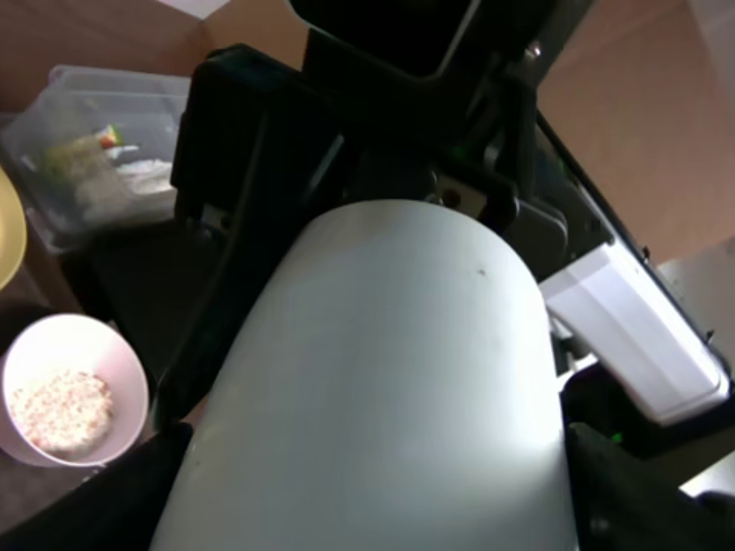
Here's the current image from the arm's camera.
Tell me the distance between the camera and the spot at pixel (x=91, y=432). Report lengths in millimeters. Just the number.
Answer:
421
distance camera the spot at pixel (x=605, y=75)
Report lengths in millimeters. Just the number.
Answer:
866
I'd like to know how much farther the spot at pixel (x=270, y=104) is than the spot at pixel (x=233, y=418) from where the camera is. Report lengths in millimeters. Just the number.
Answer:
50
